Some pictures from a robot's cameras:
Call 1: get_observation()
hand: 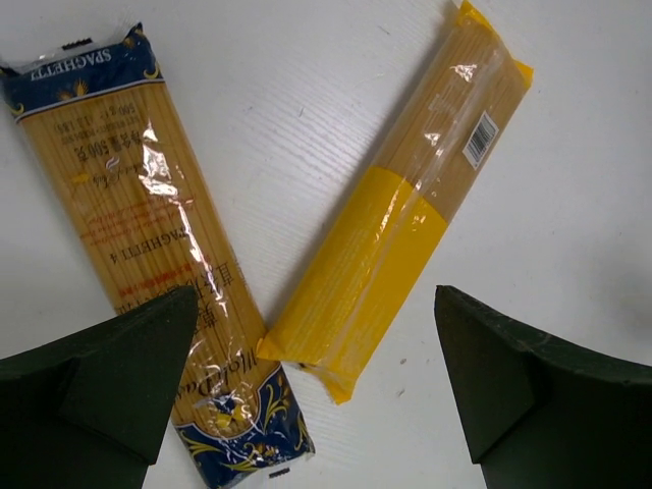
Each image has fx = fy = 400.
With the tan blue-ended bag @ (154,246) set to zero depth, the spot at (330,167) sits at 62 mm.
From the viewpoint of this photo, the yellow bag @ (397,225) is 276 mm away.
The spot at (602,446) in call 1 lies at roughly 61 mm from the camera.
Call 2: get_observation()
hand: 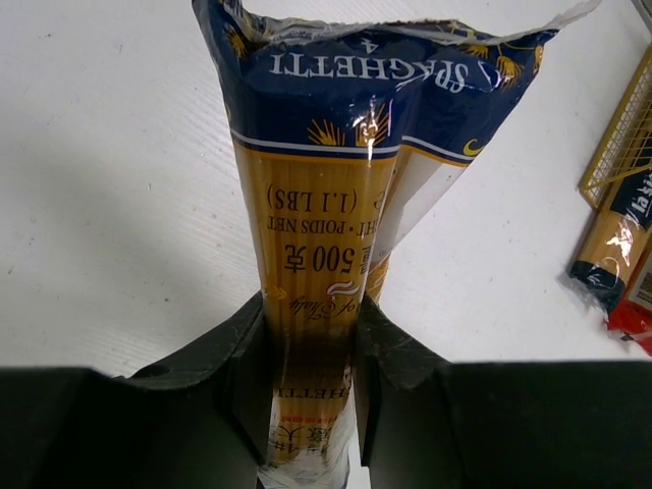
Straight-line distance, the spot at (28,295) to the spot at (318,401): 200 mm.
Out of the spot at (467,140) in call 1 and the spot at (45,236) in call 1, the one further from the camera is the spot at (467,140) in call 1.
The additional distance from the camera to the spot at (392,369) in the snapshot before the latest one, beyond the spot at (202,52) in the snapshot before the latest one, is 79 mm.
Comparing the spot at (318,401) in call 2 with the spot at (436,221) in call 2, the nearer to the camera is the spot at (318,401) in call 2.
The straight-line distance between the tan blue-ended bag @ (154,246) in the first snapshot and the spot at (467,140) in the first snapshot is 225 mm.
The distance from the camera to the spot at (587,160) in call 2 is 431 mm.
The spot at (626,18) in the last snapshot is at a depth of 426 mm.
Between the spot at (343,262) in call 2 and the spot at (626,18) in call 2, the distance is 524 mm.
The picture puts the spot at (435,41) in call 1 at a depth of 300 mm.
